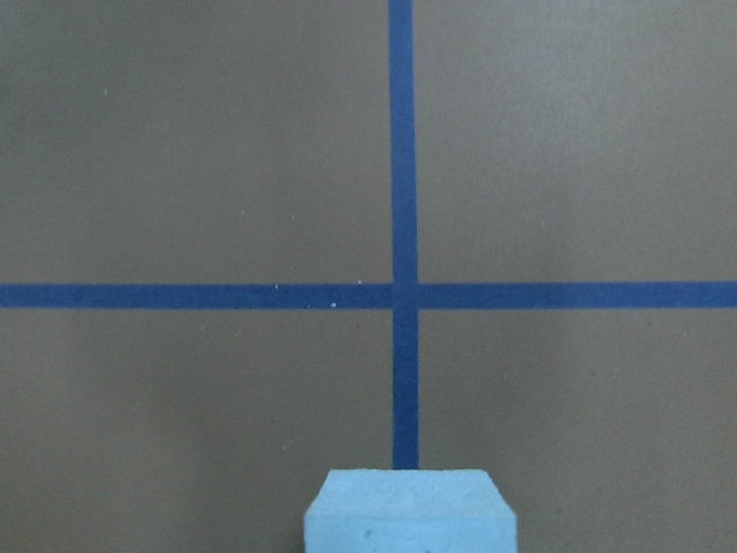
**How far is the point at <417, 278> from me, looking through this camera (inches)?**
about 9.2 in

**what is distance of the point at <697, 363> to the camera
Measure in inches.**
about 8.6 in

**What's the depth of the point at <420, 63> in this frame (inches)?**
about 9.7 in

